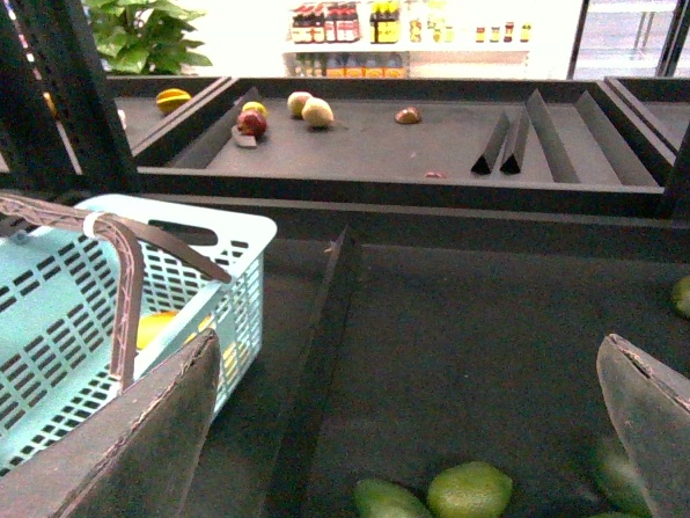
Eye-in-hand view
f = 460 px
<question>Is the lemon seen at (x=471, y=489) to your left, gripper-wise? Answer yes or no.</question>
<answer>No.</answer>
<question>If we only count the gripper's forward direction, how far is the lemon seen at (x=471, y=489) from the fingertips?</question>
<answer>~178 millimeters.</answer>
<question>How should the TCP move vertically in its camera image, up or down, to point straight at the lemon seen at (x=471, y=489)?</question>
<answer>Down.</answer>
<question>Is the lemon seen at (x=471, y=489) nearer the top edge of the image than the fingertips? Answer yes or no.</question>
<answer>No.</answer>
